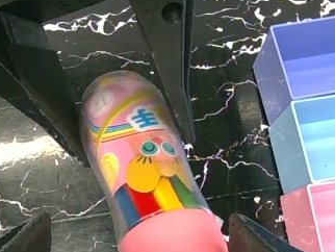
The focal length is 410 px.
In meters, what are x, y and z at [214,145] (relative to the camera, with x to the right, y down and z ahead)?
(0.048, 0.020, 0.424)

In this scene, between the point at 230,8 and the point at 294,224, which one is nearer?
the point at 294,224

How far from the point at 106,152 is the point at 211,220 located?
59 millimetres

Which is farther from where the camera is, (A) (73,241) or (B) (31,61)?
(A) (73,241)

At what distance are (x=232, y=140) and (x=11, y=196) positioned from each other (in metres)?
0.23

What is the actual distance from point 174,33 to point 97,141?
0.210ft

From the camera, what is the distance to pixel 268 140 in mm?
430

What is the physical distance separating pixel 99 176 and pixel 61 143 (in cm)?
2.9

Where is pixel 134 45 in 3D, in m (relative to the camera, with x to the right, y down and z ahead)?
(-0.036, -0.086, 0.452)

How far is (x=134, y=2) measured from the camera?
14.6 cm

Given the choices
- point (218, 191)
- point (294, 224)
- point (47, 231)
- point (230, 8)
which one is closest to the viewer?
point (47, 231)

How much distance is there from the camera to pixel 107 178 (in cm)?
18.1

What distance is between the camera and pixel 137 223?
0.513ft

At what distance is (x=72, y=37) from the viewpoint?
0.45m

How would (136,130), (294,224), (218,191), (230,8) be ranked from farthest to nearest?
(230,8)
(218,191)
(294,224)
(136,130)

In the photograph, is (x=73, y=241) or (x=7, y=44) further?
(x=73, y=241)

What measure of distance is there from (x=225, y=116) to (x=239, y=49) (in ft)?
0.26

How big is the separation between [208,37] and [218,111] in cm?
8.6

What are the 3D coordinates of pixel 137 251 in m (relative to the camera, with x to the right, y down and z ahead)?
(-0.011, 0.047, 0.149)

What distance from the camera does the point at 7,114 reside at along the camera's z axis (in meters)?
0.42

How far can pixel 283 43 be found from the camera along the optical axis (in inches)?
16.41

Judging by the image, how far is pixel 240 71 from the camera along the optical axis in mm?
451

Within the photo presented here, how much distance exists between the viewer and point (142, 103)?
0.20m
